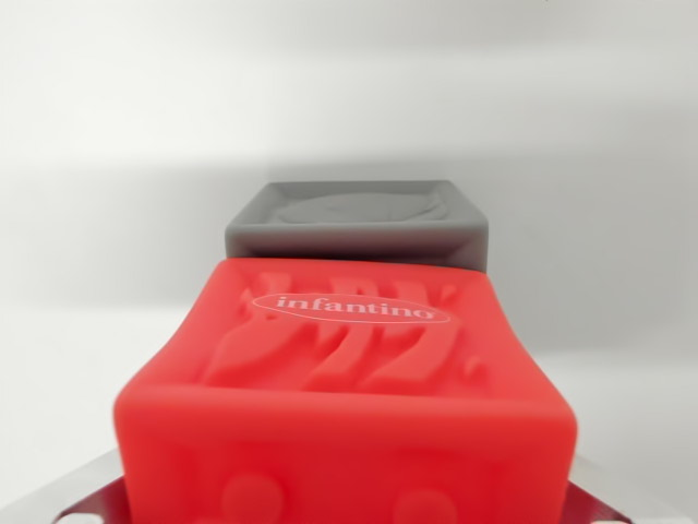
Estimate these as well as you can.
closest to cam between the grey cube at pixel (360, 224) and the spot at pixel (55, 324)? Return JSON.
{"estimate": "grey cube at pixel (360, 224)"}

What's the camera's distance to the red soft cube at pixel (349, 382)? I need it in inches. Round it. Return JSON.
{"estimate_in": 3}

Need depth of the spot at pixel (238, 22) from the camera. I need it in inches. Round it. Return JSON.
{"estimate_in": 6}

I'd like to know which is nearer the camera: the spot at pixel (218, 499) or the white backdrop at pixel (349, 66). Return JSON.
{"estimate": "spot at pixel (218, 499)"}

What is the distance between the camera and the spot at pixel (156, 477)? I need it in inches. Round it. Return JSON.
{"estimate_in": 3}

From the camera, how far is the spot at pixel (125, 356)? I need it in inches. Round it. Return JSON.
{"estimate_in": 7}

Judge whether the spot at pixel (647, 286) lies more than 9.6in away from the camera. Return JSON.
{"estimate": false}

